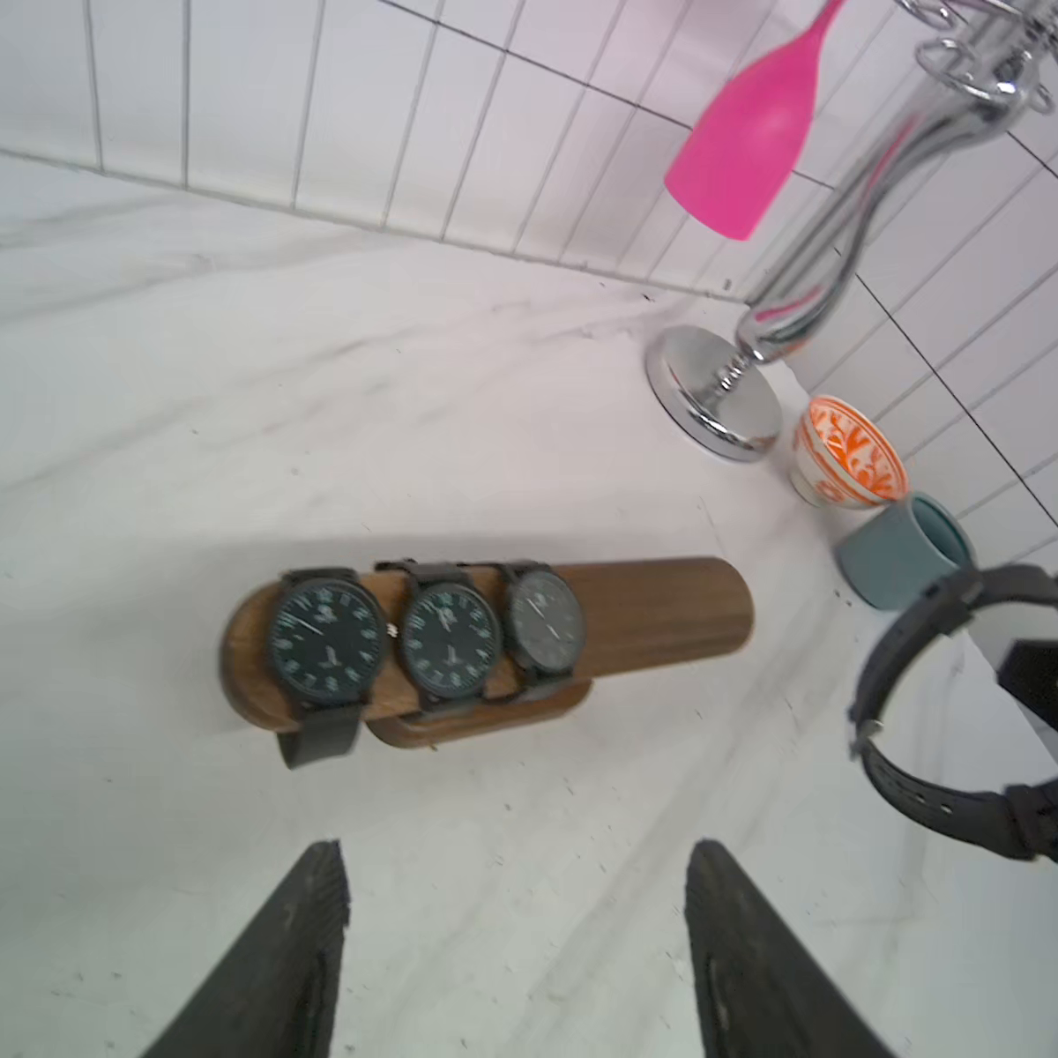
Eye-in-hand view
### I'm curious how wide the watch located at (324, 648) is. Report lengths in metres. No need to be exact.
I'd put it at 0.03 metres.

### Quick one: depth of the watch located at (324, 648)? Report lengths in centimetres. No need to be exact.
About 19 centimetres from the camera.

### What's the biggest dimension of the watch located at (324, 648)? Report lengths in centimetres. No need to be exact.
Somewhere around 6 centimetres.

